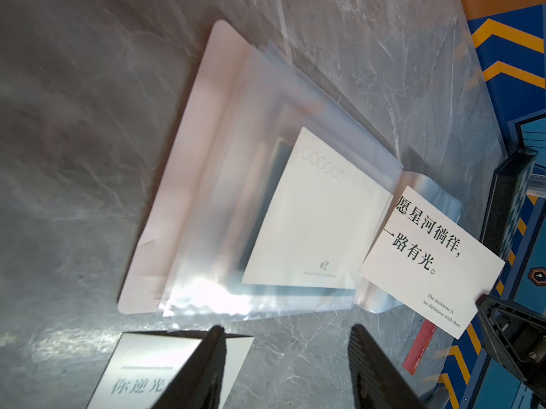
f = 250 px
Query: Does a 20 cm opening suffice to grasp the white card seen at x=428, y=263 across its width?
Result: yes
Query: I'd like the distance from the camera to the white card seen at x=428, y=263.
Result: 25.5 cm
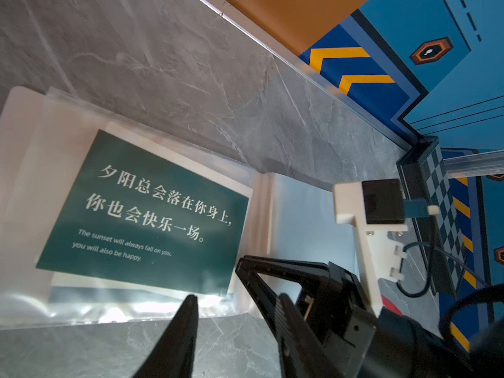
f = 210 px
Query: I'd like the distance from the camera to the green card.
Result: 16.7 cm
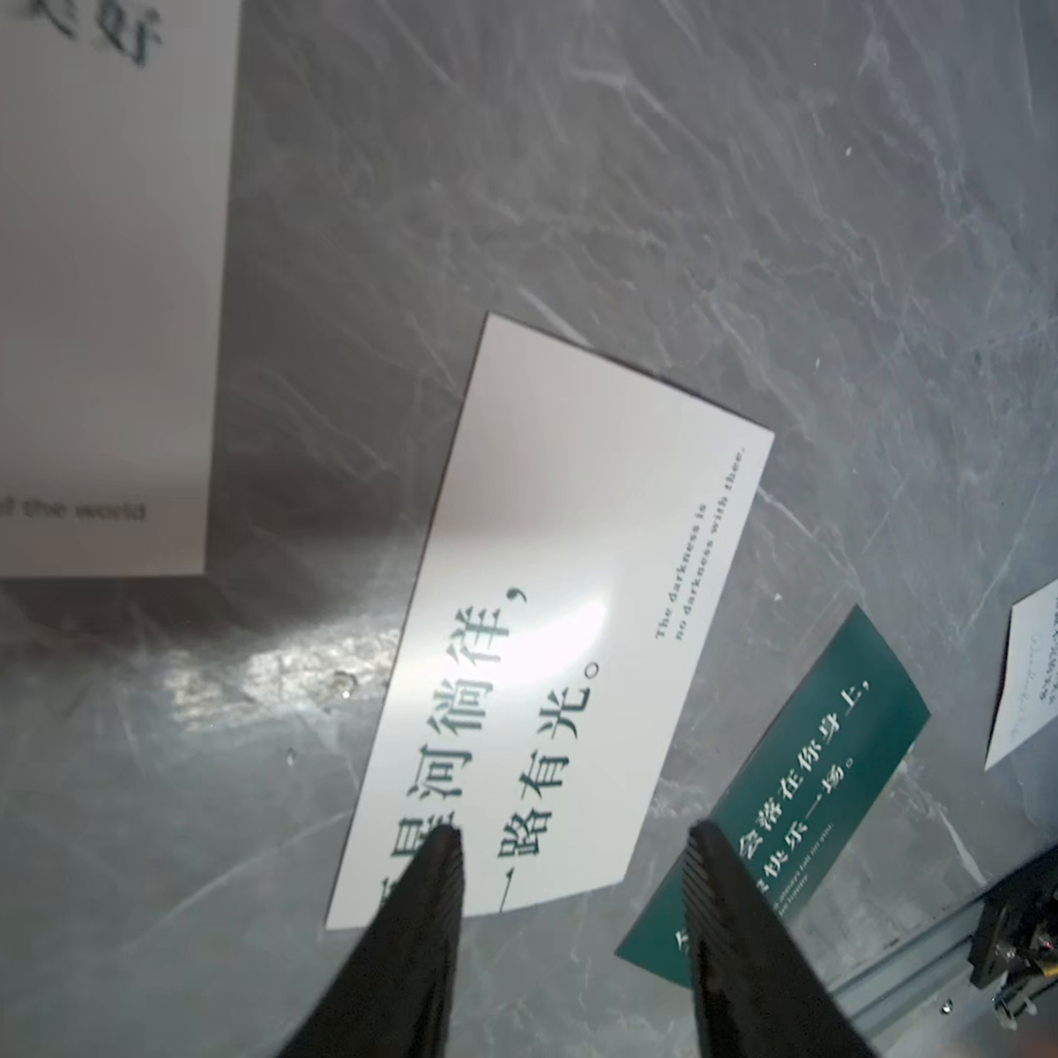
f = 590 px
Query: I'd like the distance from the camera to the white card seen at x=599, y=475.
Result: 14.8 cm
